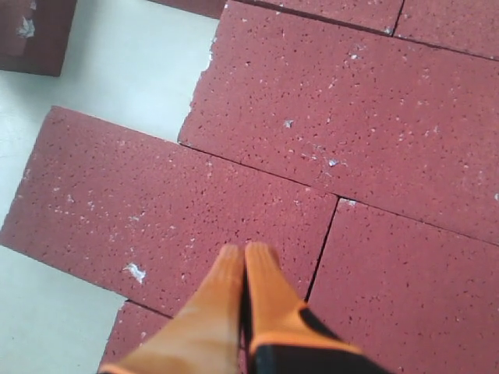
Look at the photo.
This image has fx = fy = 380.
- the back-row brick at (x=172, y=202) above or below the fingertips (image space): Above.
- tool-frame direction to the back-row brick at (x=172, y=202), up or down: Down.
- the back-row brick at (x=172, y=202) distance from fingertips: 7 inches.
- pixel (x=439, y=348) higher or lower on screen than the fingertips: Lower.
